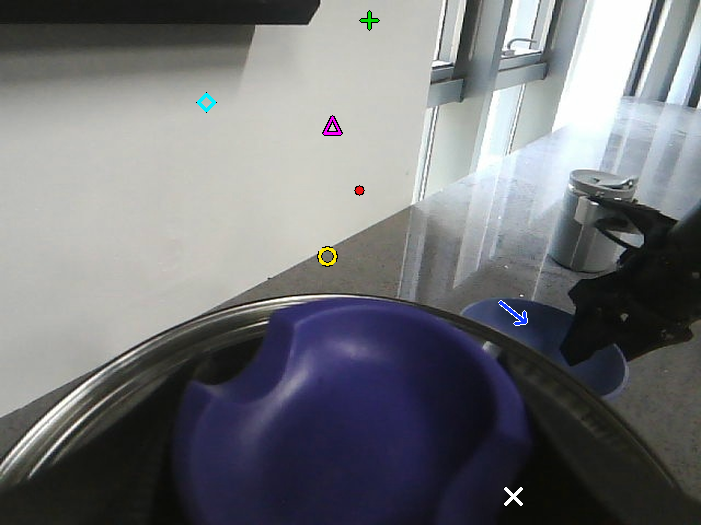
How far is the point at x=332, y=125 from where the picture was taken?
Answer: 654 mm, roughly.
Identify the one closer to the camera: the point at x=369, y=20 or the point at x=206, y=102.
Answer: Looks like the point at x=206, y=102.
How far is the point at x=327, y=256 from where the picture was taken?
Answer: It's about 719 mm away.
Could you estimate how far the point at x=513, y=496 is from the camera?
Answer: Maybe 81 mm.
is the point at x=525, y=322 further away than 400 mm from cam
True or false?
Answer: true
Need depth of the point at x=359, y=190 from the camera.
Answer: I'd estimate 759 mm.
